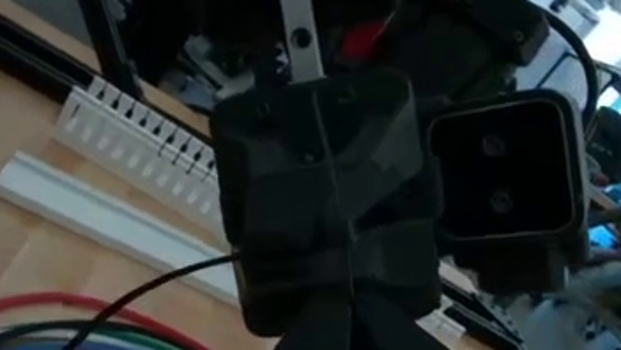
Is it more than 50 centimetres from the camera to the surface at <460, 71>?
no
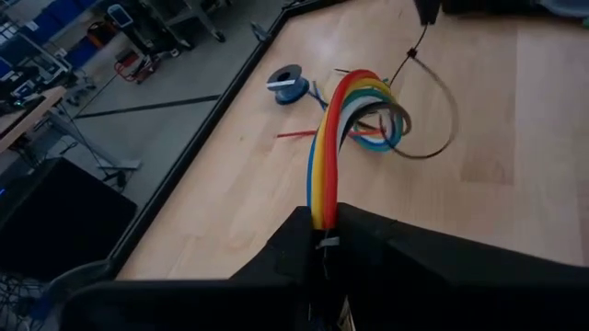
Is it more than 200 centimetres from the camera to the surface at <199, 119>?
yes
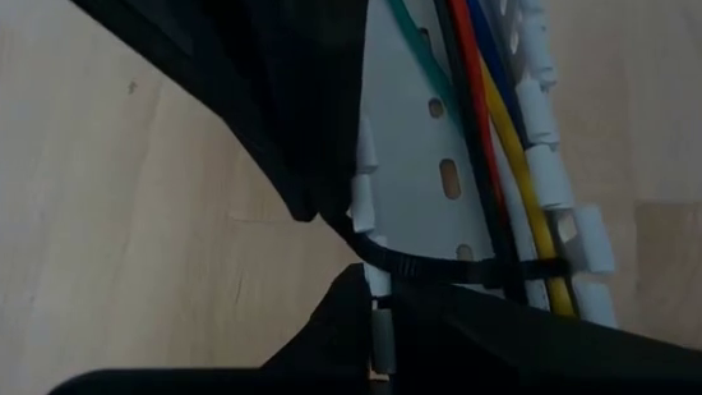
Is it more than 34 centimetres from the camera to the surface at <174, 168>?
no
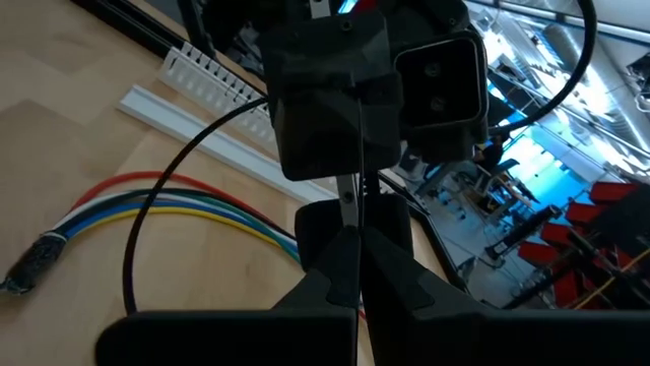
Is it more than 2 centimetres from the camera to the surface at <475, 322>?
yes
